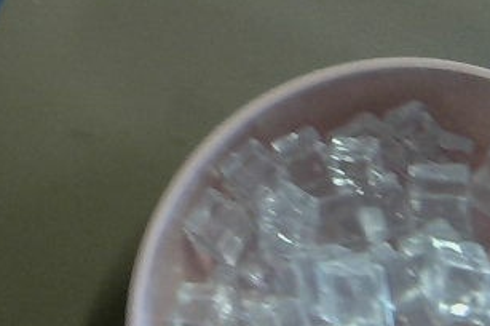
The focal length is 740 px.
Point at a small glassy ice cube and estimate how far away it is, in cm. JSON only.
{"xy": [355, 301], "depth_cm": 29.7}
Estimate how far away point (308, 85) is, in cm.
26.9
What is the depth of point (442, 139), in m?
0.31
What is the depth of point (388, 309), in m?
0.30
